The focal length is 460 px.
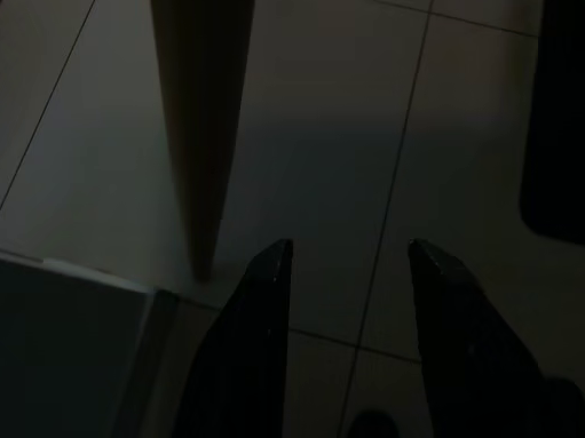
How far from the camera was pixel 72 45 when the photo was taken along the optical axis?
0.80 meters

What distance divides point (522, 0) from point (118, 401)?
919mm

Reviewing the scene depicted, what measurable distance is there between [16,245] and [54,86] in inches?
10.80

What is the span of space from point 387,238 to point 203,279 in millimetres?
282

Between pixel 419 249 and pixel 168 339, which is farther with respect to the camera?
pixel 168 339

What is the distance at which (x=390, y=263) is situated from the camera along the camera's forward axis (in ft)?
2.26

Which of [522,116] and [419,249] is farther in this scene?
[522,116]

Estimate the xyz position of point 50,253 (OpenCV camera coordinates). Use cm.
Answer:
(-36.3, 5.1, 70.9)

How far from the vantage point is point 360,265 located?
690 millimetres

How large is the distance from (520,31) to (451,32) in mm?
126

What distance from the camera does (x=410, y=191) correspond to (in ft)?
2.36

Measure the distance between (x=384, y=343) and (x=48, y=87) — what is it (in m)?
0.69

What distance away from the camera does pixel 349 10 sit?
807 millimetres

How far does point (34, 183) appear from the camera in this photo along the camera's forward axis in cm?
73.9

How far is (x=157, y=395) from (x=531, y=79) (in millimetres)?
787

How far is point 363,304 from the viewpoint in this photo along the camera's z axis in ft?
2.21

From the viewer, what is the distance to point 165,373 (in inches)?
26.02

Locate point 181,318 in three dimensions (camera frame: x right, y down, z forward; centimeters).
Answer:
(-16.0, 14.4, 67.7)

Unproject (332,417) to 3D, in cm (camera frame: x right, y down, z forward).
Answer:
(5.6, 27.6, 64.1)

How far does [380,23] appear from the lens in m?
0.80

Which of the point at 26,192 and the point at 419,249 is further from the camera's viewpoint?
the point at 26,192
